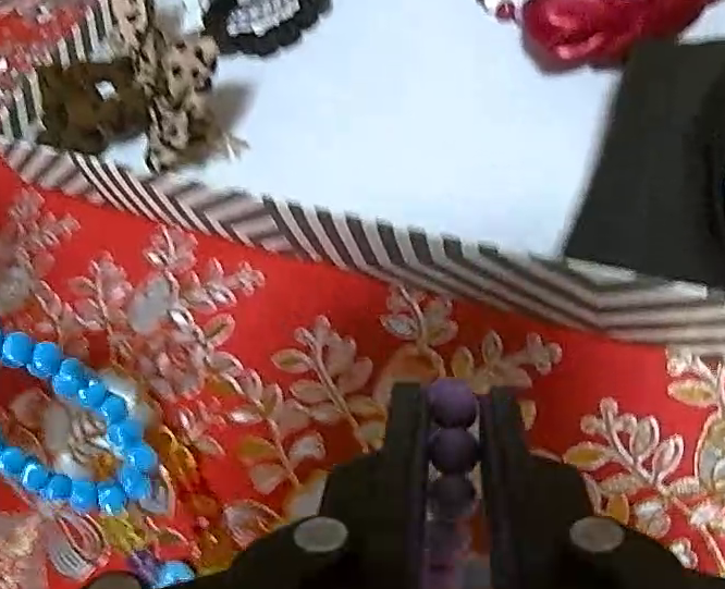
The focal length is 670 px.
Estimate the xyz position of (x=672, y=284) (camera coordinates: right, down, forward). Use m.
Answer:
(0.077, -0.001, 0.154)

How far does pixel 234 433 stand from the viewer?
0.210 metres

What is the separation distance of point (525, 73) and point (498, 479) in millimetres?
207

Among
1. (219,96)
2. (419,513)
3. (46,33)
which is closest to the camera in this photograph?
(419,513)

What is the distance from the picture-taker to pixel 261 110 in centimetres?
28.9

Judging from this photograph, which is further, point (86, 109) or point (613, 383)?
point (86, 109)

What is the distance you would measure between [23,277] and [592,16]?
10.74 inches

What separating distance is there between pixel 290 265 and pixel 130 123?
113mm

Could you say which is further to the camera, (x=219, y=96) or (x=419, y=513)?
(x=219, y=96)

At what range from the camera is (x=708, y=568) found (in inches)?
5.87

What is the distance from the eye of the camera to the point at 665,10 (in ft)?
0.692

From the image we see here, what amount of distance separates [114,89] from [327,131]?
0.379ft

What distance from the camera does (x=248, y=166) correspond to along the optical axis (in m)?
0.273

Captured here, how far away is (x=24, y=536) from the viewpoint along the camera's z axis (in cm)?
20.9

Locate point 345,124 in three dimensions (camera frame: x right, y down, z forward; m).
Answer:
(-0.008, -0.070, 0.270)

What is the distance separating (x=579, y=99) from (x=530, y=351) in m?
0.110

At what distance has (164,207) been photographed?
25.0cm

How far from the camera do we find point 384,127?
263 millimetres

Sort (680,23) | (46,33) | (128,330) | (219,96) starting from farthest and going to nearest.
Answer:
(46,33) → (219,96) → (128,330) → (680,23)

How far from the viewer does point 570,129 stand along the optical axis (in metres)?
0.237

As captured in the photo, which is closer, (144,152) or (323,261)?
(323,261)

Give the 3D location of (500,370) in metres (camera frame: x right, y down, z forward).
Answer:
(0.041, 0.023, 0.198)

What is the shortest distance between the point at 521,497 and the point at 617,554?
0.065ft
